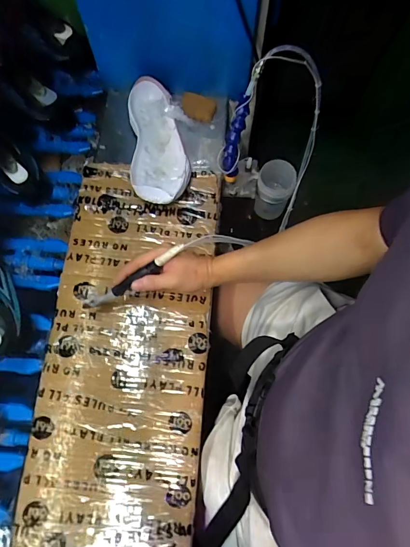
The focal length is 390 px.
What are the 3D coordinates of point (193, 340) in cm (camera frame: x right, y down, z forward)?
(-1.7, 10.3, 59.4)

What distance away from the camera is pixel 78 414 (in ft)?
1.820

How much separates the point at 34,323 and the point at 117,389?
7.46 inches

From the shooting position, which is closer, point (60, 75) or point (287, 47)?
point (287, 47)

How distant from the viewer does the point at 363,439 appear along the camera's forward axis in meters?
0.258

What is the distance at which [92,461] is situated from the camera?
1.748 feet

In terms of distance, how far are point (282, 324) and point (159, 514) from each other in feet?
1.075

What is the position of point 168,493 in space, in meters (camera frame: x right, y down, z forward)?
(-0.050, 0.297, 0.523)

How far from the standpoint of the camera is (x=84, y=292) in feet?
2.007

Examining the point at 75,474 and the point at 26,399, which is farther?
the point at 26,399

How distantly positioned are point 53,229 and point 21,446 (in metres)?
0.407

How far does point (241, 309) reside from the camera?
78.3 centimetres

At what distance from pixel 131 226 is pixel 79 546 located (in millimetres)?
461

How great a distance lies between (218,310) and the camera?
0.812 meters

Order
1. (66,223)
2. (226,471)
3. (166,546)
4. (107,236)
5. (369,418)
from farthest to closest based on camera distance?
1. (66,223)
2. (107,236)
3. (226,471)
4. (166,546)
5. (369,418)

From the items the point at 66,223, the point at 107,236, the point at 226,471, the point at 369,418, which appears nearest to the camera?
the point at 369,418

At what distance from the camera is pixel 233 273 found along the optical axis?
566 mm

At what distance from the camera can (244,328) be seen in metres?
0.715

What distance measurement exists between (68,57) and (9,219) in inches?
13.35

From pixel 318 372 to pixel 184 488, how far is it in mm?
281

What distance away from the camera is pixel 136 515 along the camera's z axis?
0.514 metres

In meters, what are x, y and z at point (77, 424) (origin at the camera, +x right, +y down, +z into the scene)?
(-0.181, 0.214, 0.549)

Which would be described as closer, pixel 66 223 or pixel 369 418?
pixel 369 418
